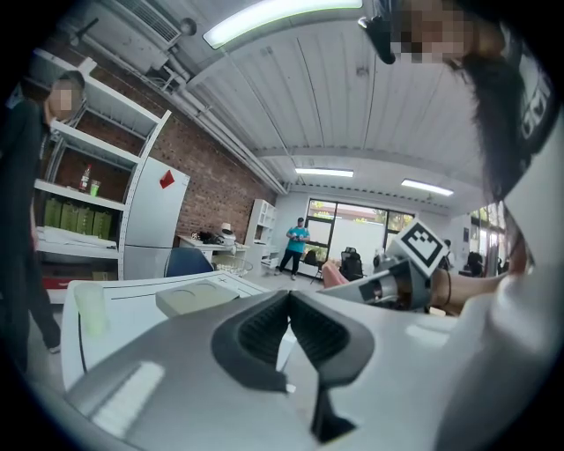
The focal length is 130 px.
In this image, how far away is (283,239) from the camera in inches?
171.54

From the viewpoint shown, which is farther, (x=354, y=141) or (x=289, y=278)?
(x=289, y=278)

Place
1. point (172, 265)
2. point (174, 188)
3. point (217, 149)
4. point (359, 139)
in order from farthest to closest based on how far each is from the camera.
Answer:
point (217, 149)
point (359, 139)
point (174, 188)
point (172, 265)

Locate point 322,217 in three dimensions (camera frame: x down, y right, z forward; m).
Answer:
(-0.283, 1.268, 4.324)

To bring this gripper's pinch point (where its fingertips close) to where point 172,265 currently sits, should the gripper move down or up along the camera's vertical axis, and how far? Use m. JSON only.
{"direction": "down", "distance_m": 0.245}

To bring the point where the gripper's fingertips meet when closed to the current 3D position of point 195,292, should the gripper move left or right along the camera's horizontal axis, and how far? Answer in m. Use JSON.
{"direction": "left", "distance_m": 0.322}

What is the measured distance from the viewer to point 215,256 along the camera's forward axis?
2.02 meters

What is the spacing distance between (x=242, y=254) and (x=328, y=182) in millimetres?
3090

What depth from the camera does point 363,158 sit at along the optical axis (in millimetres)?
2018

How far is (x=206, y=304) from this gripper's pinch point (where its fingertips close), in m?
0.40

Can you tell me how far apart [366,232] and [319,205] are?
176.6 centimetres

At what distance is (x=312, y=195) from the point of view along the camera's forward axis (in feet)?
14.34

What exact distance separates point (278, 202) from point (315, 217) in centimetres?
135.5

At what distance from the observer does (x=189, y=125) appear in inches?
60.53

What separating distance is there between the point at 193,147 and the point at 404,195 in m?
5.26

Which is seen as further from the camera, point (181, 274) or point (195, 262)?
point (195, 262)

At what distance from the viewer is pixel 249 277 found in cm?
282.5

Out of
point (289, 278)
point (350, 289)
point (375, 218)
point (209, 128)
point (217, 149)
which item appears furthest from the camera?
point (375, 218)

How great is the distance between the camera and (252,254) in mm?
3127

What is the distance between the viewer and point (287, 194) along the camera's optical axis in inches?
179.71

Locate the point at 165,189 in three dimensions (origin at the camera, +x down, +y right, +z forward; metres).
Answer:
(-0.370, -1.233, 1.072)

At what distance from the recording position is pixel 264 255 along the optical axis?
323.1 cm

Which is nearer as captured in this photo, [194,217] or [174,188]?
[174,188]

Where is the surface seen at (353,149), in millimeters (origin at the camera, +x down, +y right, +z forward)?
(-1409, 1267, 2090)

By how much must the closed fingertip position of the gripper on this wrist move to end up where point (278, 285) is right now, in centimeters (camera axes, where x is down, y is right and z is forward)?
(128.9, -16.1, 268.7)

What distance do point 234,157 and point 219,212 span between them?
124.9cm

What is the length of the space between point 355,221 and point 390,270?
440.0 cm
